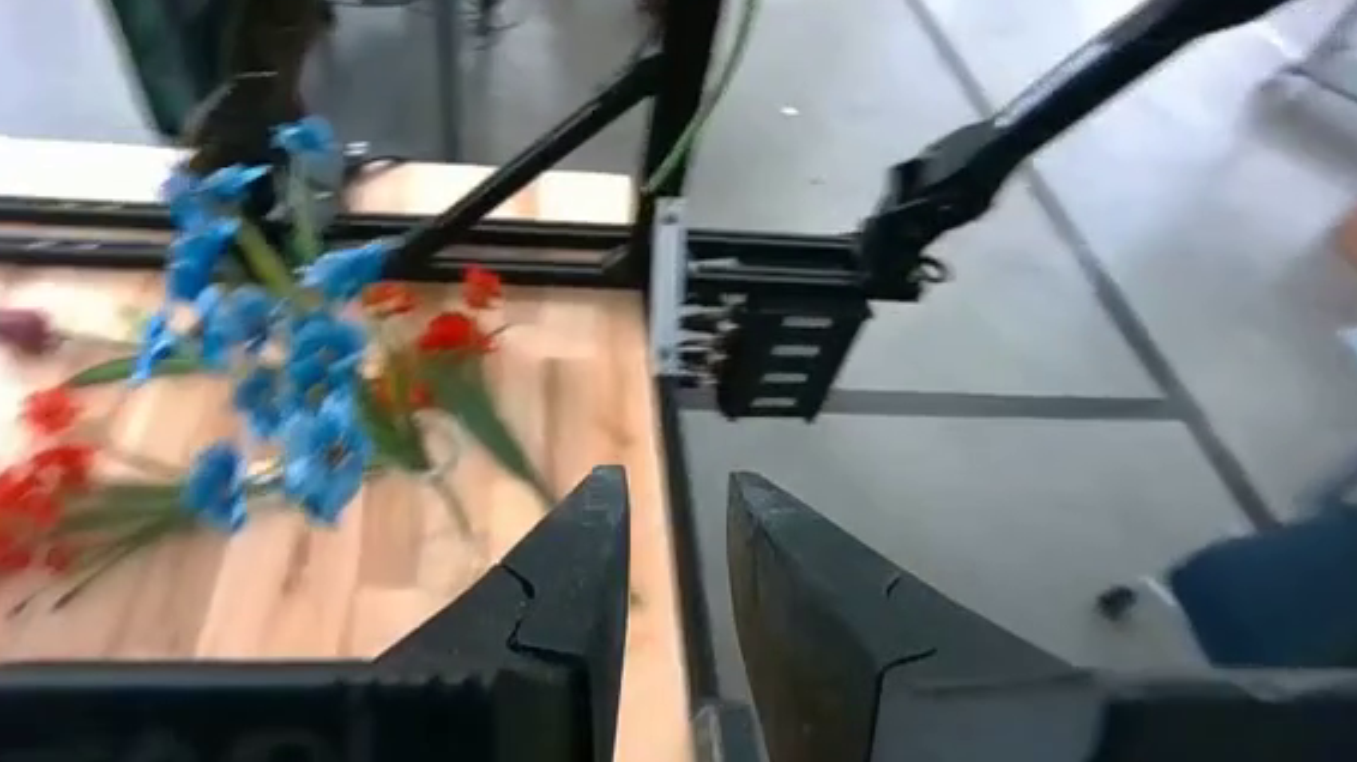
The longest measurement of the blue flower at (214, 485) is around 1.2 inches.
The bloom at (49, 413) and the blue flower at (214, 485) sit about 15.5 inches from each other.
Of the blue flower at (214, 485) and the bloom at (49, 413), the one nearer the lens is the blue flower.
